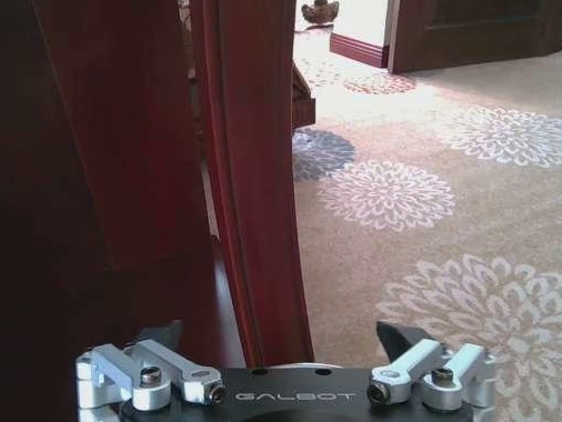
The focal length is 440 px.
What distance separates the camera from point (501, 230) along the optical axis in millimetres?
941

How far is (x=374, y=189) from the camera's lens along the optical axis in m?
1.091

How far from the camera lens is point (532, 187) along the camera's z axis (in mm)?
1087

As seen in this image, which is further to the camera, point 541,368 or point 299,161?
point 299,161

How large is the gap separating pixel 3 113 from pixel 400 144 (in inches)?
40.38

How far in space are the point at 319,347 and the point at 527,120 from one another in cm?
115.0

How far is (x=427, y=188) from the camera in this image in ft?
3.580

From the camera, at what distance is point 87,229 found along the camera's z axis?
2.254ft

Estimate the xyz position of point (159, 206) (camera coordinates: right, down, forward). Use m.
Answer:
(-0.205, -0.008, 0.724)

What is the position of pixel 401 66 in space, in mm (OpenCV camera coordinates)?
(497, -600, 1845)

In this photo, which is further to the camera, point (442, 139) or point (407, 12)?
point (407, 12)

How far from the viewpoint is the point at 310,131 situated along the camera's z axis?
1399 millimetres

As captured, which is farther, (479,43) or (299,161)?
(479,43)

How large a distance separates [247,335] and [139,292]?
1.111ft

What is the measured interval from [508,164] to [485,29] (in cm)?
96.5

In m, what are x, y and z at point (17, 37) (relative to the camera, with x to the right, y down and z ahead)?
(-0.336, -0.222, 0.541)

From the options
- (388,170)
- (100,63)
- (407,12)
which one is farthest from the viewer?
(407,12)

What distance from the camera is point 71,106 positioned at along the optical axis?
23.67 inches

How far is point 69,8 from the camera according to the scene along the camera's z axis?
0.550m

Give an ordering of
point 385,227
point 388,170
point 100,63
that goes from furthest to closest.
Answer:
point 388,170
point 385,227
point 100,63

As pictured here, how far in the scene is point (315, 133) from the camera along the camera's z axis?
1389 mm

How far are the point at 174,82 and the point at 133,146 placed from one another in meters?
0.115

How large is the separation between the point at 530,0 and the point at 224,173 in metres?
2.034
